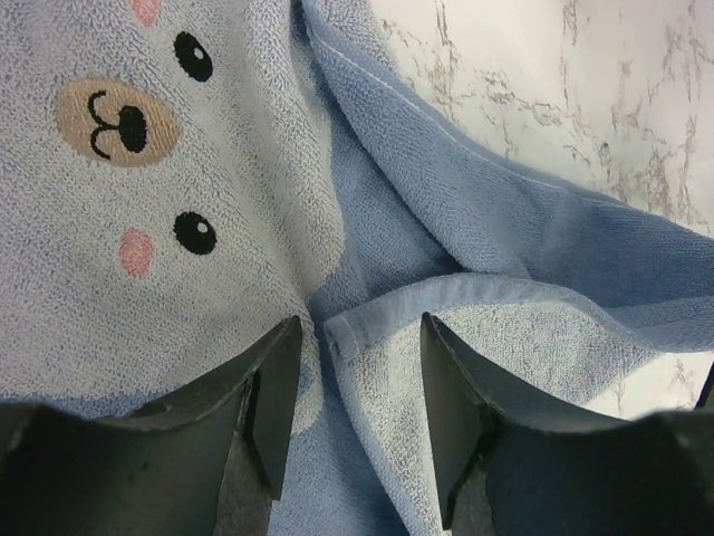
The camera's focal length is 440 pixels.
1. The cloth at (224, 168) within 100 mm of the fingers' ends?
yes
